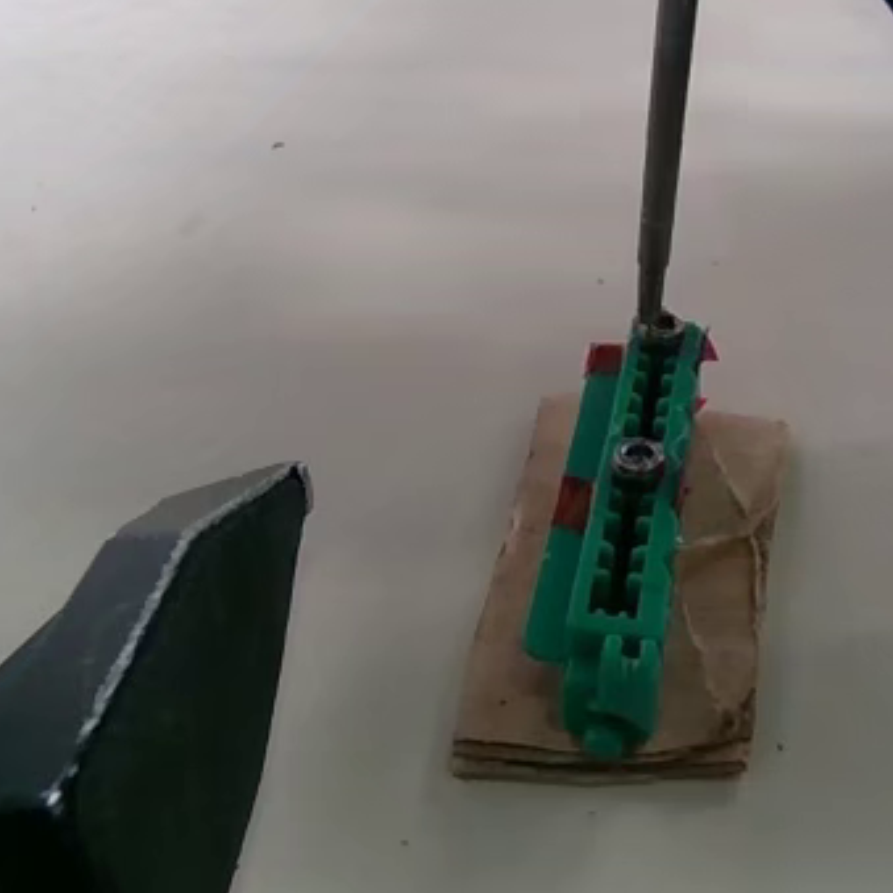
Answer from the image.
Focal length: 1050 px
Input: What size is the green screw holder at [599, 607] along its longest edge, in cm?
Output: 4.3 centimeters
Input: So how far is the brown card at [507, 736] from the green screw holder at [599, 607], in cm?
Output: 1.5 centimeters
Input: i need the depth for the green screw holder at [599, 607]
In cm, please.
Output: 9.4 centimeters
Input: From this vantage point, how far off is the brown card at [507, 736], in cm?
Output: 9.5 centimeters
